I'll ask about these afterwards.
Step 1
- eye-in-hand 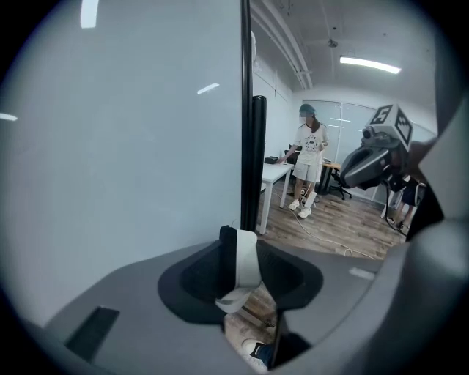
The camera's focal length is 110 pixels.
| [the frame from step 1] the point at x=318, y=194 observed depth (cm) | 225.9 |
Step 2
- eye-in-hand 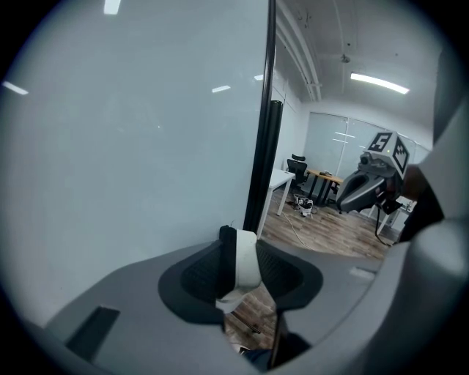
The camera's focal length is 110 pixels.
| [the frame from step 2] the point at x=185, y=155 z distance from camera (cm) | 7.5 |
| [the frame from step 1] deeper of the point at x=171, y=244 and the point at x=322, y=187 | point at x=322, y=187 |
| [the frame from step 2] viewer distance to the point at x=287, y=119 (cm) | 213.6 |
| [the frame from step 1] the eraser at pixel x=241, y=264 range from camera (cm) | 9.3 |
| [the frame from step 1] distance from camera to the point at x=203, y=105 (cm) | 8.1 |
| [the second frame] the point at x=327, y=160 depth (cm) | 258.7 |
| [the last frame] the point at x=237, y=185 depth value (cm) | 13.6 |
